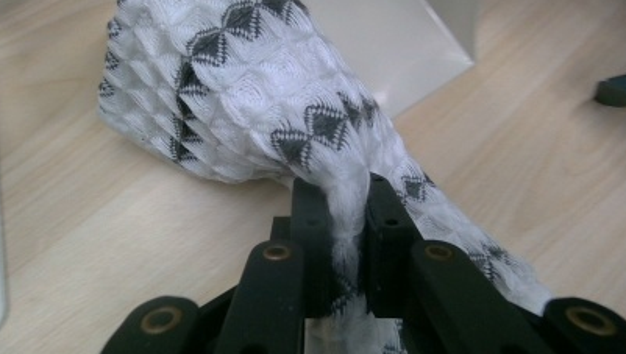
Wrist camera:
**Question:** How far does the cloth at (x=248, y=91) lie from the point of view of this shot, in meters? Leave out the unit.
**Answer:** 0.076

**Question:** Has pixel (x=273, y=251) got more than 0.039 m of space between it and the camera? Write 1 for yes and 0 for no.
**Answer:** 1

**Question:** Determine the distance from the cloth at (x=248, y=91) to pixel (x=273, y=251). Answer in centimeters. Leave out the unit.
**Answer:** 3.6

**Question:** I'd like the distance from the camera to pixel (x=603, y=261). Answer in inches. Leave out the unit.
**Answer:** 5.9

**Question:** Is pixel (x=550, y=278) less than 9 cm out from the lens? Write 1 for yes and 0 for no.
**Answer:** 0

